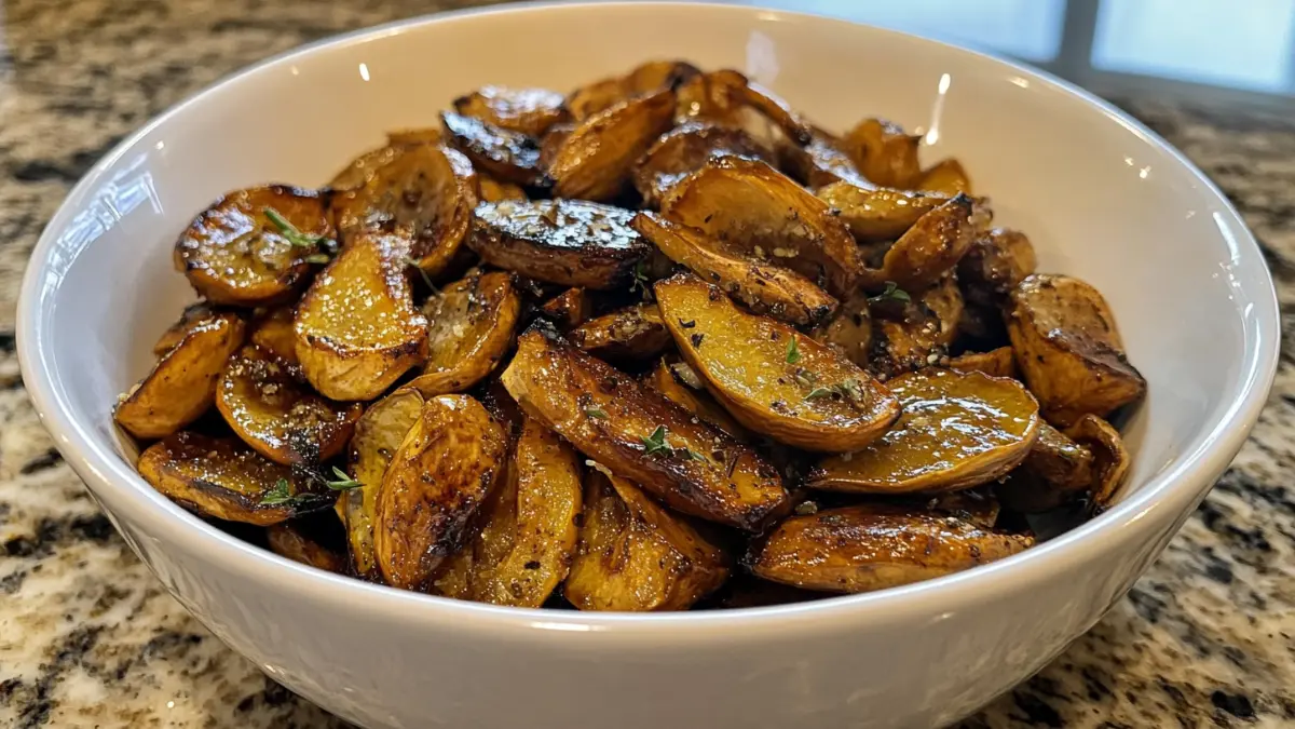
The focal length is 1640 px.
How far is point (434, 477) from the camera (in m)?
0.301
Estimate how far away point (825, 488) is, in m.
0.308
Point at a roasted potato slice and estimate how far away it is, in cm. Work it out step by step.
Pixel: (642, 433)
Edges: (513, 359), (777, 511)
Size in the image = √((777 - 513)² + (511 - 359)²) = 305 px
Physical size ≈ 5.6 cm
Depth = focal length · physical size / size in the image = 1640 · 5.6 / 305 = 30.1 cm
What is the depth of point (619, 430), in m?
0.299
